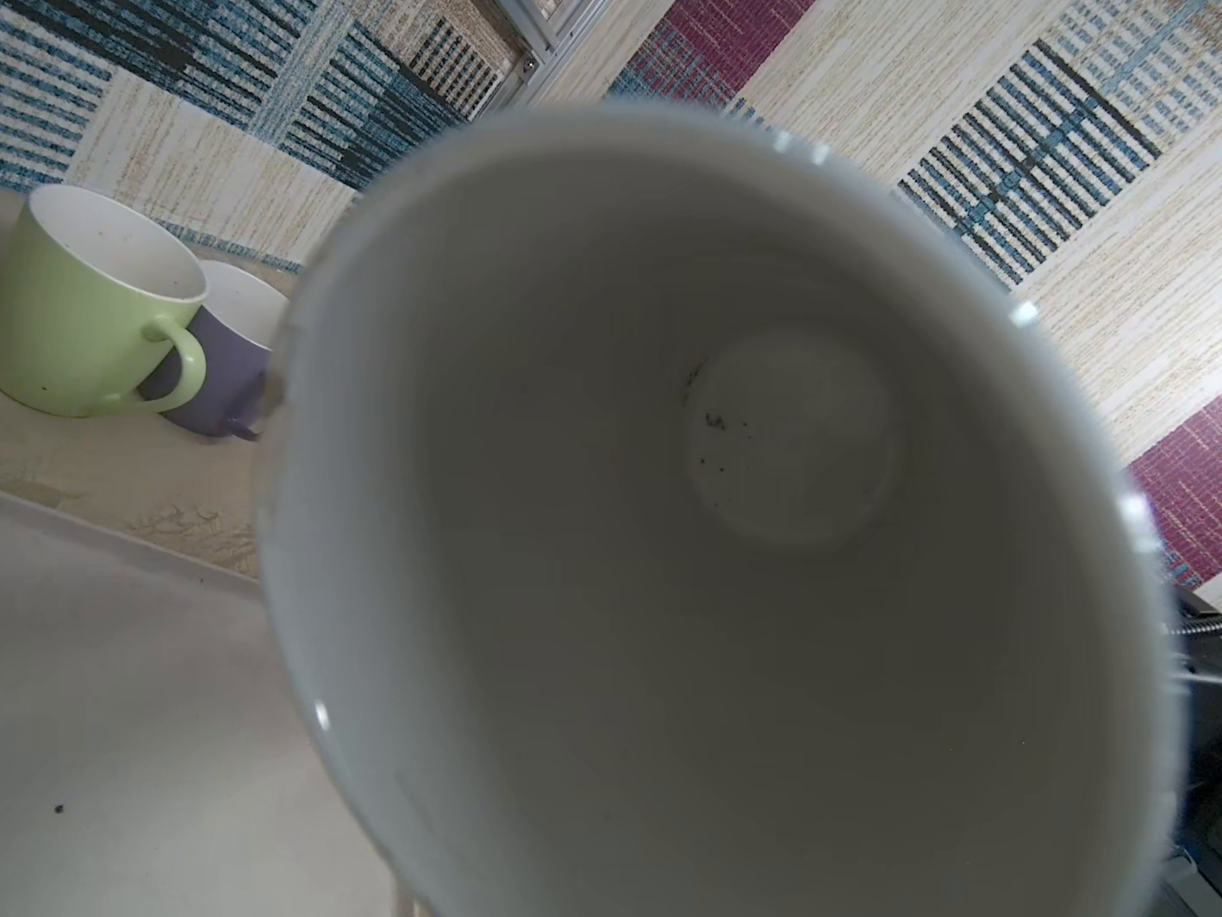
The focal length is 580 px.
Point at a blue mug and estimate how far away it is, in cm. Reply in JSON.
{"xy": [243, 308], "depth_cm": 43.8}
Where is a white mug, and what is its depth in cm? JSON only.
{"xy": [731, 826], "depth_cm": 8.4}
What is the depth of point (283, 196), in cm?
64.1
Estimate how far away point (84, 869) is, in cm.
22.8
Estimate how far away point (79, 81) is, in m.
0.448
